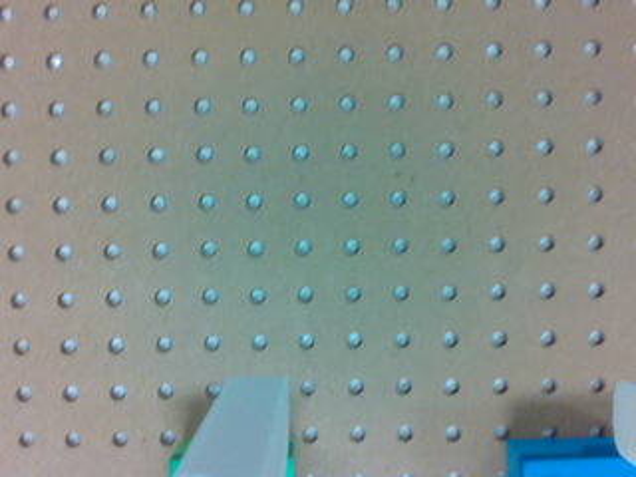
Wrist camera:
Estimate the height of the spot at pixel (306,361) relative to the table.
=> 0.0 cm
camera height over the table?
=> 32.0 cm
